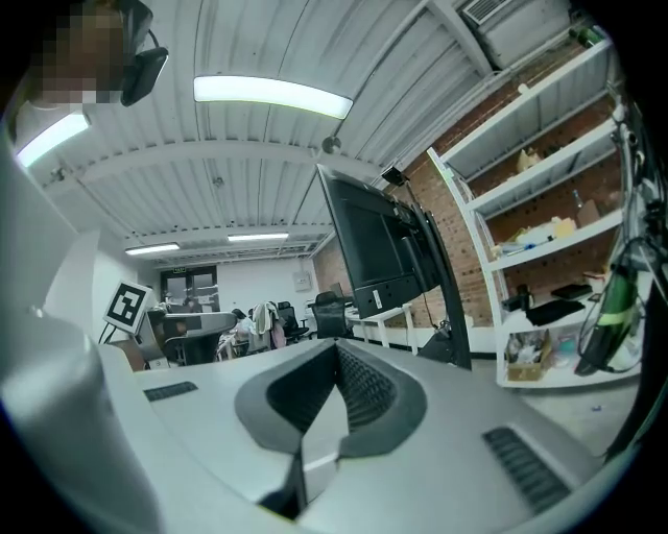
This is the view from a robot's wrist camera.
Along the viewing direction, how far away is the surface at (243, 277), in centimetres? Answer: The depth is 426.6 cm.
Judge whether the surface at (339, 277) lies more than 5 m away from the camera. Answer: No.
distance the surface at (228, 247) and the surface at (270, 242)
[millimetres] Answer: That's roughly 1122 mm.
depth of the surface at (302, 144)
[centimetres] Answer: 163.0 cm, roughly.
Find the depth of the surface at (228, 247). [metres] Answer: Maybe 3.553 m.
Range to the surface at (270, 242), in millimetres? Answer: That's 3979 mm.
